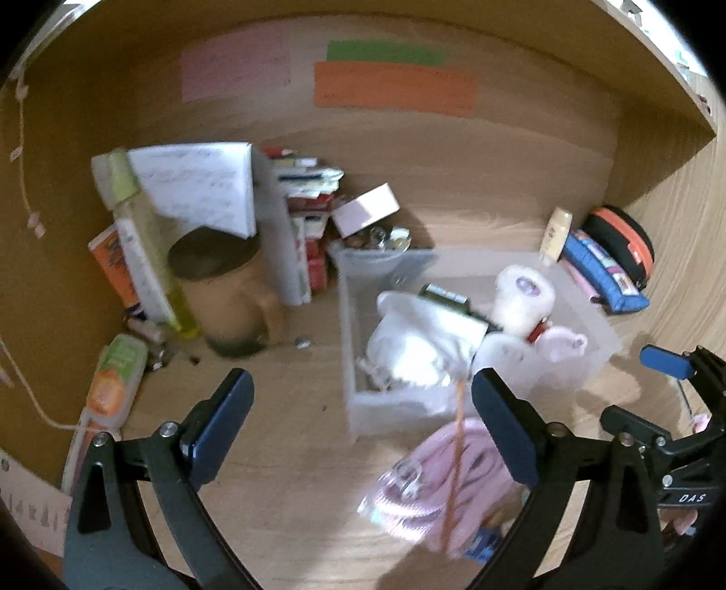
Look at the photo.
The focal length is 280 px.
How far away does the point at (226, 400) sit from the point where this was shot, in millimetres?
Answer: ~81 mm
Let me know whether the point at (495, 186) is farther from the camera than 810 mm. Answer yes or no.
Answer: no
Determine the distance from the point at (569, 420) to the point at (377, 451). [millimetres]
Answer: ~191 mm
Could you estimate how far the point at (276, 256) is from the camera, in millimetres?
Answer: ~279 mm
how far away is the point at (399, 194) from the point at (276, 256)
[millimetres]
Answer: ~191 mm
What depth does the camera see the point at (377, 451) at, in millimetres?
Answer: ~193 mm
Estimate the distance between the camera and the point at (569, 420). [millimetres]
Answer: ~196 mm
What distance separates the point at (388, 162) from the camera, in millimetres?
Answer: ~334 mm
